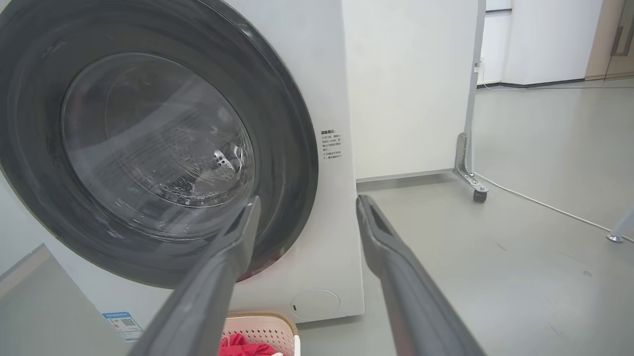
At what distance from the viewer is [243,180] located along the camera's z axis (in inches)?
17.27

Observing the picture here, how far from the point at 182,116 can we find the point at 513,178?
4.322 feet

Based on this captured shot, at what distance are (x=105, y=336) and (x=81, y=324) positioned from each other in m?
0.131

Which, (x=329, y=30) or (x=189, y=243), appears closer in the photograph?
(x=329, y=30)

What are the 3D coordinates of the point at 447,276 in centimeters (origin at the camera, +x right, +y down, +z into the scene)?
(36.7, 22.6, 68.7)

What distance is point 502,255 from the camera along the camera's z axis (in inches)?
28.37

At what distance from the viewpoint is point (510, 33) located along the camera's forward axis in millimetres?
2670

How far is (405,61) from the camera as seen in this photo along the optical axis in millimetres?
883

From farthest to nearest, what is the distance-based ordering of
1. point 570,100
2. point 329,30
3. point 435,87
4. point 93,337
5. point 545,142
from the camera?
point 570,100, point 545,142, point 435,87, point 93,337, point 329,30

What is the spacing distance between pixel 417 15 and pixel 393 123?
36.3 centimetres

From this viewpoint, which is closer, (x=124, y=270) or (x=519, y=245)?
(x=124, y=270)

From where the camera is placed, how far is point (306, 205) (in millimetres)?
410

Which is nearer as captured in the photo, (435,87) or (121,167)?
(121,167)

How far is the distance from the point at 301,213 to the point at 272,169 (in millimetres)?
87

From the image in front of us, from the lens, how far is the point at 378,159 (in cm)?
105.5

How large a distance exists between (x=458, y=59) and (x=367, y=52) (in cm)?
34.4

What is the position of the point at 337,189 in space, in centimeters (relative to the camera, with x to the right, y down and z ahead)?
(3.7, -1.3, 43.7)

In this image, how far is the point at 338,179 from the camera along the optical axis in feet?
1.407

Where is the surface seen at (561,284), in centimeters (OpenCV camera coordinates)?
(62.5, 22.5, 60.0)

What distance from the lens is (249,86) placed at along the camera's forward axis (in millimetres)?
335

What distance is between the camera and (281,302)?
55.3cm

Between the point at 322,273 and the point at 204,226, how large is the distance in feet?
0.835

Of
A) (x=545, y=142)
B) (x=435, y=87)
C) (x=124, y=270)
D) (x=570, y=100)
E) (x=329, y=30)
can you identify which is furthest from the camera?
(x=570, y=100)
